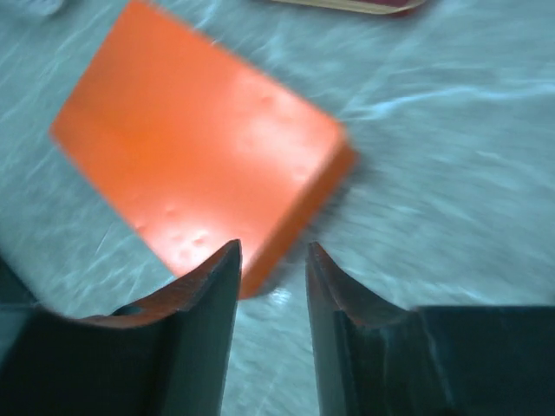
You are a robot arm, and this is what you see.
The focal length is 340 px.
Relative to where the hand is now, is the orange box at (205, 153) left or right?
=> Left, that's it.
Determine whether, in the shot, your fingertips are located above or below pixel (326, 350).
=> In the shot, the fingertips are above pixel (326, 350).
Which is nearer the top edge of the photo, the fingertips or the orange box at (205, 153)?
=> The orange box at (205, 153) is closer to the top edge than the fingertips.
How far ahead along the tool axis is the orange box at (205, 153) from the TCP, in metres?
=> 0.164m more.
